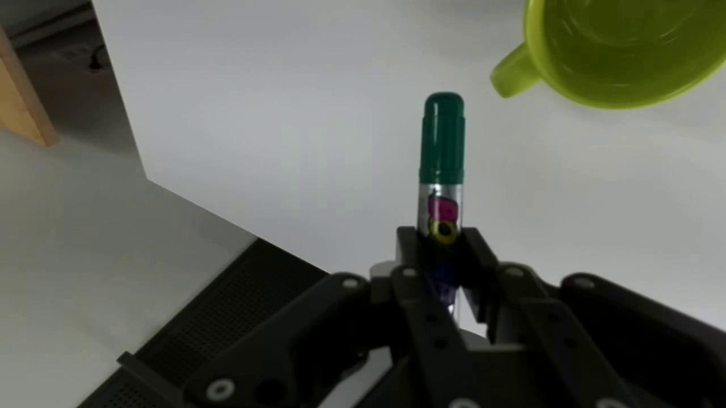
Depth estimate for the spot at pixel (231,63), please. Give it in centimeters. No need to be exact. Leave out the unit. 44
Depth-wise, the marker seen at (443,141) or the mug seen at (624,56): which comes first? marker
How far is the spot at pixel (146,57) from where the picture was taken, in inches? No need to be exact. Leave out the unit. 20
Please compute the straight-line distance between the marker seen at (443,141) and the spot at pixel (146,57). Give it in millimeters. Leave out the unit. 488
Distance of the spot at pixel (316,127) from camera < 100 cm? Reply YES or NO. YES
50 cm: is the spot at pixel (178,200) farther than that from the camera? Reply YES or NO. YES
